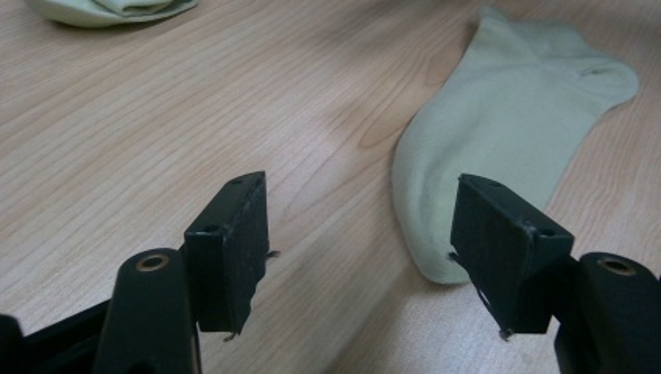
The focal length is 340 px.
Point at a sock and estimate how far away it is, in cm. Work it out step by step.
Position in the image: (499, 128)
Opposite edges: (434, 98), (552, 192)
Span in pixels = sqrt((552 - 434)^2 + (192 - 98)^2) = 151 px
Physical span: about 7.0 cm
Distance from the camera = focal length * physical span / span in pixels = 340 * 7.0 / 151 = 15.8 cm
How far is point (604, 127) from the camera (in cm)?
17.6
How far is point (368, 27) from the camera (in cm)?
20.4
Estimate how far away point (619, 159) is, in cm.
16.4
